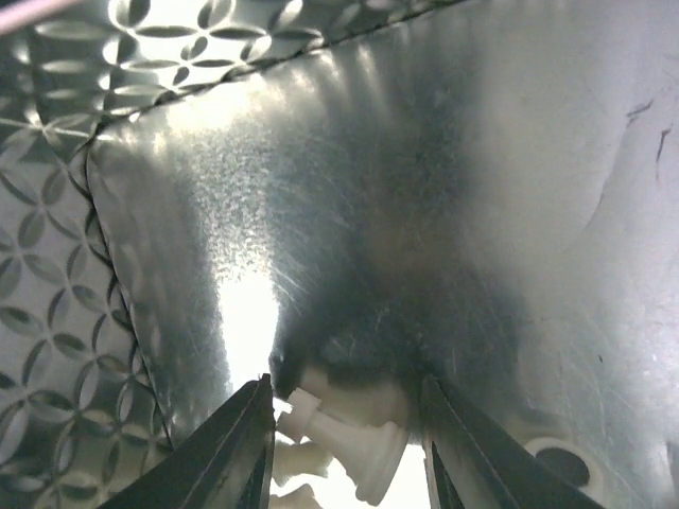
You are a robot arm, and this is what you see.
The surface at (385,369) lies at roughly 9.9 centimetres from the camera.
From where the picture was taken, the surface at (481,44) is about 8.4 centimetres away.
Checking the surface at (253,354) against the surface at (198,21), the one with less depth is the surface at (198,21).
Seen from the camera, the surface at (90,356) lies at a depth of 9.3 centimetres.
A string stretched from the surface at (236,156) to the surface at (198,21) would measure 3.4 centimetres.
